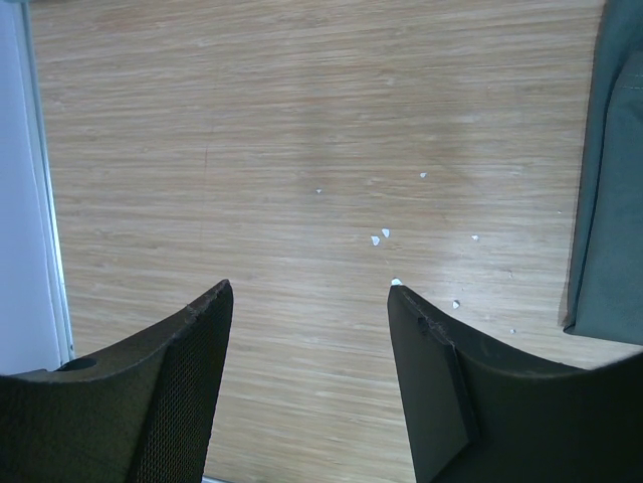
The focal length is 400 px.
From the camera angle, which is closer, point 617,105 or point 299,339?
point 617,105

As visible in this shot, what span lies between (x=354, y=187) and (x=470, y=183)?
86 millimetres

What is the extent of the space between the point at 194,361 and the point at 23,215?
0.419m

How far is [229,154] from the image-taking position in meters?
0.333

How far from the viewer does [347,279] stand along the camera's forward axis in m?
0.324

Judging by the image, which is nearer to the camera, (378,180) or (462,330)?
(462,330)

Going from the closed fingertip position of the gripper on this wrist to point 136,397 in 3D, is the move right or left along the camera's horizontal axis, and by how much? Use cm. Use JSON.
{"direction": "left", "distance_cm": 2.9}

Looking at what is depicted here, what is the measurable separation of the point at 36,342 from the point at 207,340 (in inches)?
18.07

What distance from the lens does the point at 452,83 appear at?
0.901 feet

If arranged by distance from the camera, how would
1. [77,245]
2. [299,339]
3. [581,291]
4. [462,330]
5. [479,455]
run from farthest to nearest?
[77,245] → [299,339] → [581,291] → [462,330] → [479,455]

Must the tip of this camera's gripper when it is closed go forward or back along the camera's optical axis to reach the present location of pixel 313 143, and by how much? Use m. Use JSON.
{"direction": "forward", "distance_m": 0.161}

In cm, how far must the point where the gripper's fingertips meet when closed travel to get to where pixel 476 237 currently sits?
18.4

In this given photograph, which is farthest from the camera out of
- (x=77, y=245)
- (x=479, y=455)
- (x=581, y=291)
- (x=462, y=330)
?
(x=77, y=245)

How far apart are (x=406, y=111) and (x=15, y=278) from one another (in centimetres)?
43.7

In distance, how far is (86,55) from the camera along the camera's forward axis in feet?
1.166

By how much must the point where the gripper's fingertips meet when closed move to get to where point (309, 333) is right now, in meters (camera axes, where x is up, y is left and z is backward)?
(-0.060, 0.008, -0.194)

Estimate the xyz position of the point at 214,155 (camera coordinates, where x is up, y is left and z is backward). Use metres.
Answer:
(0.075, 0.092, -0.337)

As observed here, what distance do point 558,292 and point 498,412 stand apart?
26.0 cm

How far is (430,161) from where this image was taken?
11.37 inches

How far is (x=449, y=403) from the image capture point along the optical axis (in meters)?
0.085

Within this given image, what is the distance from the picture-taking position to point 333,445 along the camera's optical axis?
358mm

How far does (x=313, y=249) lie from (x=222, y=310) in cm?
19.7

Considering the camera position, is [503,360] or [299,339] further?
[299,339]

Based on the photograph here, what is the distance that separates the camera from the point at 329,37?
293 millimetres

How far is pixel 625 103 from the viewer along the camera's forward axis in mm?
247

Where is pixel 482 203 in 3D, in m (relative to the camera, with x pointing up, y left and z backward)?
(0.029, -0.116, -0.284)

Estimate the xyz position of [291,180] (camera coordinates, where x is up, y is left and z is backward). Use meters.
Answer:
(0.051, 0.025, -0.322)
